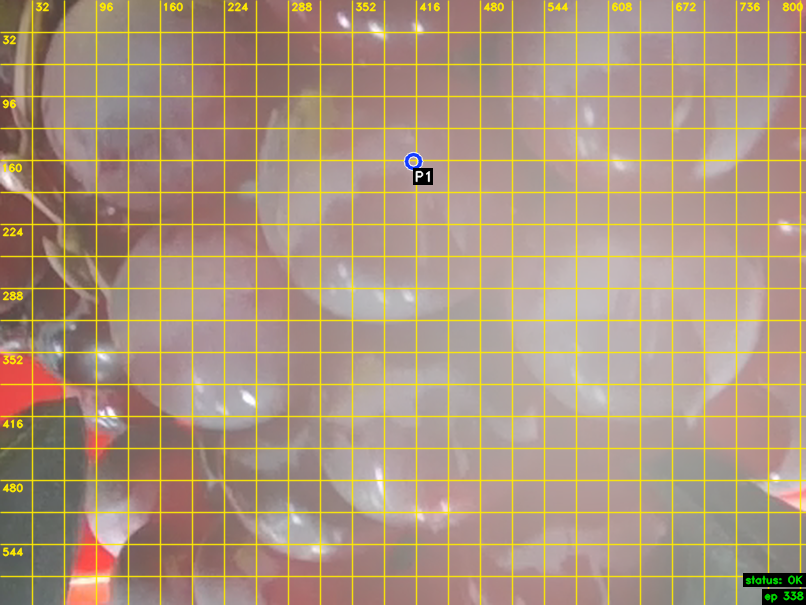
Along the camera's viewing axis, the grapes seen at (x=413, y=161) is 3 inches out.
